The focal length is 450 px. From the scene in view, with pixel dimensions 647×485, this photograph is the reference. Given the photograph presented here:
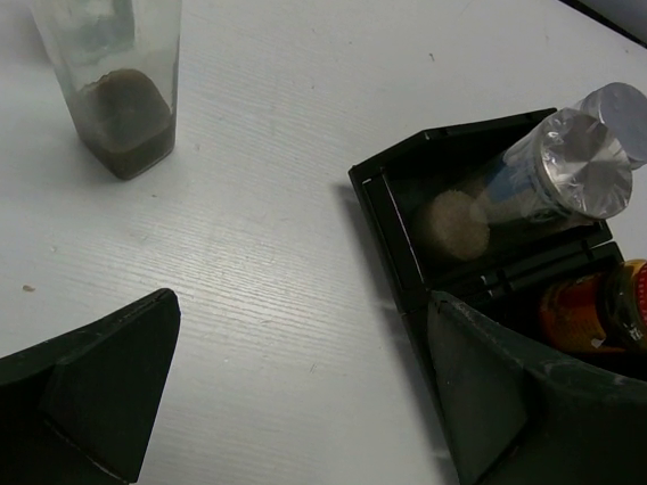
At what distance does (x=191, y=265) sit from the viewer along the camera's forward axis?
1.051 ft

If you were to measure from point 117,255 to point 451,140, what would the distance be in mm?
255

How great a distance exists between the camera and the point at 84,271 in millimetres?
296

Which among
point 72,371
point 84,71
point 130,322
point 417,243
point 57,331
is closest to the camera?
point 72,371

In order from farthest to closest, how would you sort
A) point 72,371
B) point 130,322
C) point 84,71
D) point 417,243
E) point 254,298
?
point 417,243 → point 254,298 → point 84,71 → point 130,322 → point 72,371

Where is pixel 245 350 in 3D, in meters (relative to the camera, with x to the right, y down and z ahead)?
(-0.056, 0.077, 0.317)

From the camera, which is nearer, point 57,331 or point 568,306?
point 57,331

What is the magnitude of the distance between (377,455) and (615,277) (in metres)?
0.21

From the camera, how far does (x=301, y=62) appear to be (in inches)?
15.73

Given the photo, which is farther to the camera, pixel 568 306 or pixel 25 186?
pixel 568 306

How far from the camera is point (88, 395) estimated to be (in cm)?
9.1

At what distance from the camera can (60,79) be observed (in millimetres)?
242

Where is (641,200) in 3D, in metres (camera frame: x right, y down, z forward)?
(0.359, -0.047, 0.504)

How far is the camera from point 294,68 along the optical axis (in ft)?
1.30

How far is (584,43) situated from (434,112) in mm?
262

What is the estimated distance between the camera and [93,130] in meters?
0.27

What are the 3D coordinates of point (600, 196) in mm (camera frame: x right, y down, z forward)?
(157, -26, 253)

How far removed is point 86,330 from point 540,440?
0.318 ft

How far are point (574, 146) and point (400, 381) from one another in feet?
0.68

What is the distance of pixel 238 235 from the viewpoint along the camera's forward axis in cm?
33.8

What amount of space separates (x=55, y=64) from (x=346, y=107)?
0.24 metres

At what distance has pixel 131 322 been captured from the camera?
0.367ft

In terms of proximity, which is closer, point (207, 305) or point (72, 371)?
point (72, 371)
